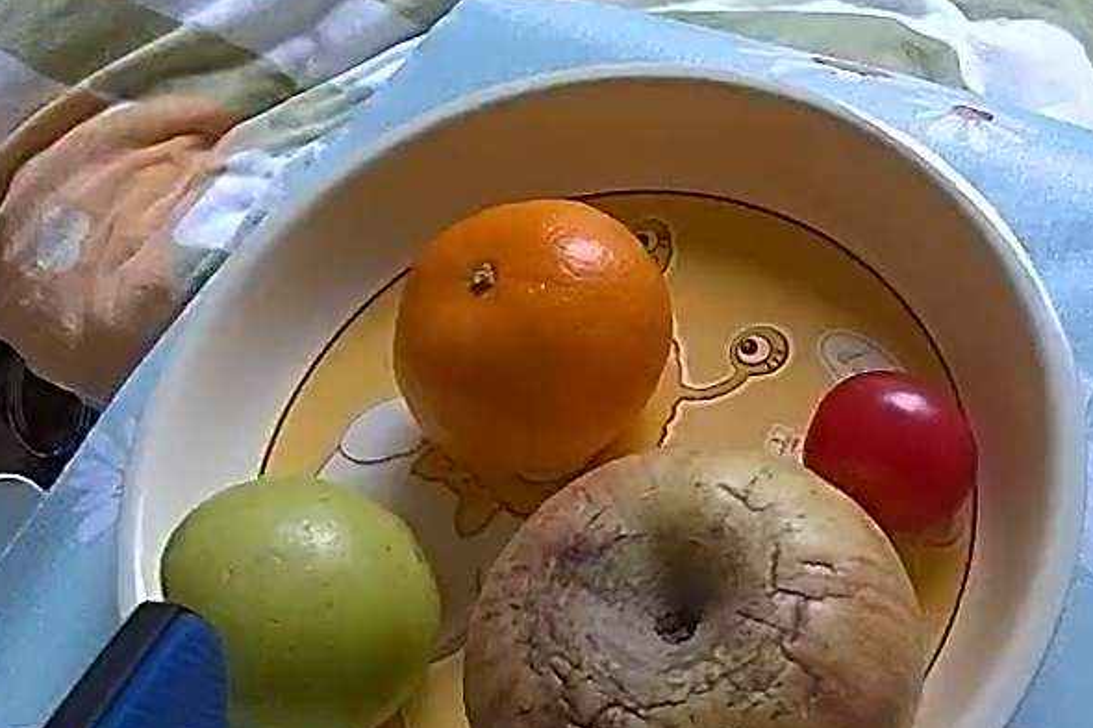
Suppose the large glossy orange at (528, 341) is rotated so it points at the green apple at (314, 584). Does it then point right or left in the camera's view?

Left

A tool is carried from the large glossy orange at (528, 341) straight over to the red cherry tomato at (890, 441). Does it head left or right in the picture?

Right

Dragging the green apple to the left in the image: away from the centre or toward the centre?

Away from the centre

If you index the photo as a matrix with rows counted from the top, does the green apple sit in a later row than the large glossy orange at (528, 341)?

Yes

